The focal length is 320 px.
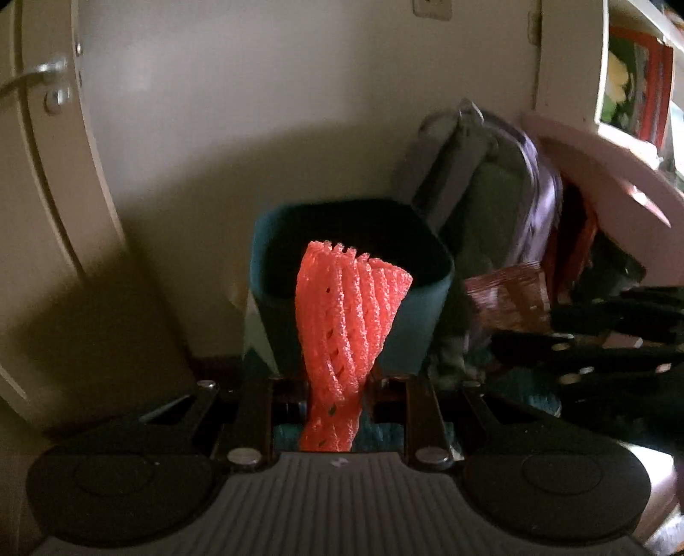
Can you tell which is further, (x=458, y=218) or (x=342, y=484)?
(x=458, y=218)

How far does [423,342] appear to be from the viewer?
367mm

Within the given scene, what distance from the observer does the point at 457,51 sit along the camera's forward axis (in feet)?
1.659

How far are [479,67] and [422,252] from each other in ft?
1.592

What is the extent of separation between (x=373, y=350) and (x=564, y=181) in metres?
0.607

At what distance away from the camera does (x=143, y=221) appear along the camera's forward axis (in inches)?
24.57

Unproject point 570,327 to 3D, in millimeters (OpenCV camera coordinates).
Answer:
(137, 27, 154)

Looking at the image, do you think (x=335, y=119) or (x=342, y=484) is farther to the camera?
(x=335, y=119)

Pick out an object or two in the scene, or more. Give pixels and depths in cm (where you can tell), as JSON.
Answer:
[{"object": "orange foam net", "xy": [351, 325]}, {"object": "teal bin", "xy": [432, 317], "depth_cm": 33.7}]

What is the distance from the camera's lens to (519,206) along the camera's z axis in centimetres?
38.2

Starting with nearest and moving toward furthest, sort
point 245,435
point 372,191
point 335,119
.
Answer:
point 245,435 → point 335,119 → point 372,191

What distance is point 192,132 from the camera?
1.763ft

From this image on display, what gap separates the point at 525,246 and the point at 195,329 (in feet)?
2.770

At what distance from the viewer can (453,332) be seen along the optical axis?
50.9 centimetres

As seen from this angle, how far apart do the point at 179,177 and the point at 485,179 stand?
1.898 feet

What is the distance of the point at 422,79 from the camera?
1.789 feet

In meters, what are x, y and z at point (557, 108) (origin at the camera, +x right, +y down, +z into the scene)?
(0.485, -0.389, 0.510)

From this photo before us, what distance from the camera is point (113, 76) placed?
0.406 meters
